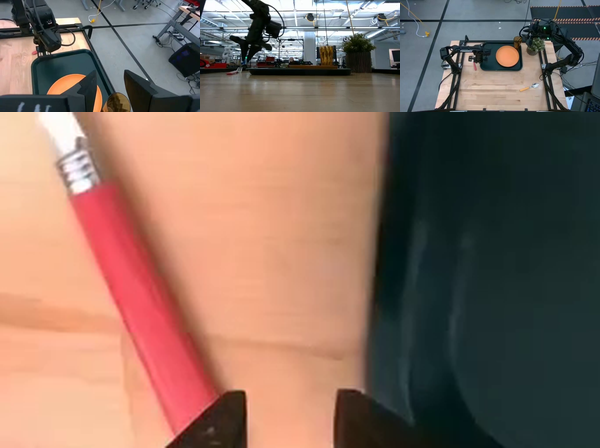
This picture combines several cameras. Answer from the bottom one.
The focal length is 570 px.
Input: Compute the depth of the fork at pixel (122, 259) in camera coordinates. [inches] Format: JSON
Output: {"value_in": 5.7}
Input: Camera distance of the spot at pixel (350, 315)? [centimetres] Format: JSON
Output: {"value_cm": 15.1}
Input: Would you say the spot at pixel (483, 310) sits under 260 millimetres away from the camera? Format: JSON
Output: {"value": true}
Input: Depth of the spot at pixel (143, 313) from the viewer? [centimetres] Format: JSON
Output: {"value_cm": 14.8}
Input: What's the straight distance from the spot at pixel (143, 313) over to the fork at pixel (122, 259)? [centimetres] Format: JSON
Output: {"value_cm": 1.6}
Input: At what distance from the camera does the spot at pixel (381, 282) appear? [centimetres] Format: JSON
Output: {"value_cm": 14.5}
